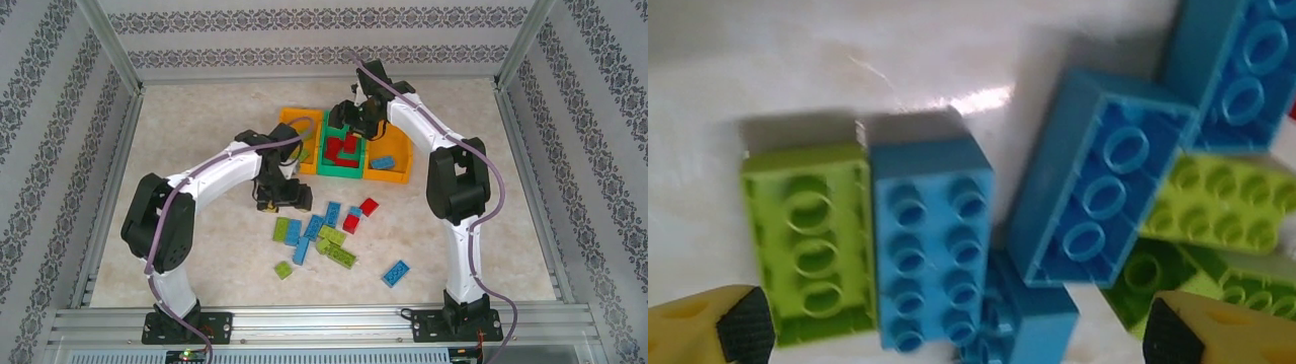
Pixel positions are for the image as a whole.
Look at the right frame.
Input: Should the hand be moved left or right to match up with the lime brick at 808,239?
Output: left
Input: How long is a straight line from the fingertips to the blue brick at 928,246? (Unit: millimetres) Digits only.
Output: 53
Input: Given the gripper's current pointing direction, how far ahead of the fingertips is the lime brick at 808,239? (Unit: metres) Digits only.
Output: 0.046
